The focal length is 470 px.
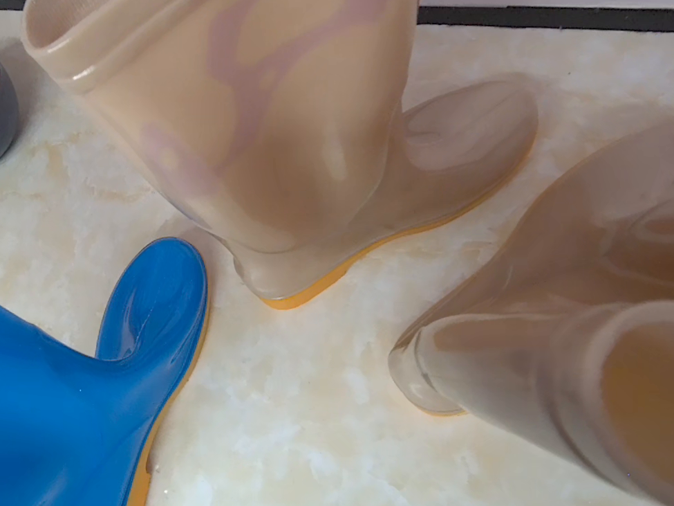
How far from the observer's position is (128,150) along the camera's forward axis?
0.182m

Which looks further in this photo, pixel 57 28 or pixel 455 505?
pixel 455 505

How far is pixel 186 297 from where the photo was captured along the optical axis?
345 mm

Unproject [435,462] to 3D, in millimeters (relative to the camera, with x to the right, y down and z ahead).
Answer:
(61, 131, 337)

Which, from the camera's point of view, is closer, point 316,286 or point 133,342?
point 133,342

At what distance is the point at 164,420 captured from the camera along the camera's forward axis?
34.8 cm

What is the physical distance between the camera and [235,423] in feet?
1.139

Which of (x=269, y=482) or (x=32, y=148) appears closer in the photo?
(x=269, y=482)

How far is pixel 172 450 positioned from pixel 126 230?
0.196m

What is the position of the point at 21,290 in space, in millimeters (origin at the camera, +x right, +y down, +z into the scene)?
(-310, 33, 395)

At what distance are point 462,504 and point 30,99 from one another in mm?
565

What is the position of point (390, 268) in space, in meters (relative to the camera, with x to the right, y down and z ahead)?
(0.036, 0.012, 0.388)

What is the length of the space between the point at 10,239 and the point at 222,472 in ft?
1.038

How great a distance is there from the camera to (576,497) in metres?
0.330

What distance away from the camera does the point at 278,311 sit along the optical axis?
14.95 inches

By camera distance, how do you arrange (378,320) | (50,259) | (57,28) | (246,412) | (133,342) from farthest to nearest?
(50,259), (378,320), (246,412), (133,342), (57,28)

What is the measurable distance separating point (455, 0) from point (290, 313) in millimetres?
327

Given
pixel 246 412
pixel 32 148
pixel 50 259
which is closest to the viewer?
pixel 246 412

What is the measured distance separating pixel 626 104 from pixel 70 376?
0.437 meters

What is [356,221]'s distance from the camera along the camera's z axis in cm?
32.6

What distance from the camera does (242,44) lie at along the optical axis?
0.183 metres

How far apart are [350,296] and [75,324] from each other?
0.247 metres

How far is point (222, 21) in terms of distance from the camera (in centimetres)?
17.0
